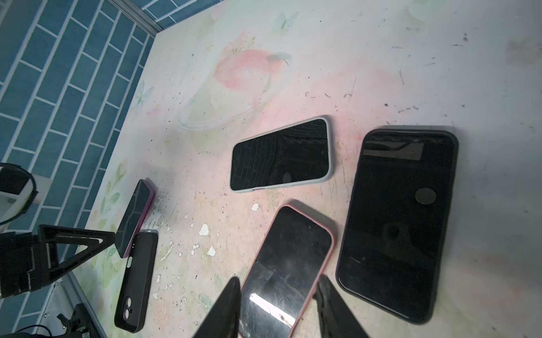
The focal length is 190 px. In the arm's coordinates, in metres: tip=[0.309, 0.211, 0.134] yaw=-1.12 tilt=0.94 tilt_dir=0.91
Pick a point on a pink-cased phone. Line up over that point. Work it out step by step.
Pink-cased phone: pixel (288, 263)
Where the gripper would land: (273, 286)
Error right in the picture ≈ -0.048 m (measured in the arm's xy plane; from this camera angle, the point appears right of the landing spot)
Error up in the picture ≈ 0.002 m
Picture right, in the arm's axes = (cos(yaw), sin(yaw)) = (cos(-1.12), sin(-1.12)) = (0.436, -0.900)
Picture up, in the arm's axes = (-sin(yaw), cos(yaw)) = (0.900, 0.436)
Move = error right × picture right + error up × picture up = -0.048 × (0.436, -0.900) + 0.002 × (0.900, 0.436) = (-0.019, 0.044) m
Target = tip + move = (0.309, 0.211) + (-0.019, 0.044) = (0.290, 0.255) m
Length of the move = √((-0.019)² + 0.044²) = 0.048 m
Lined up to begin with (within 0.02 m)? 0.048 ≥ 0.02, so no
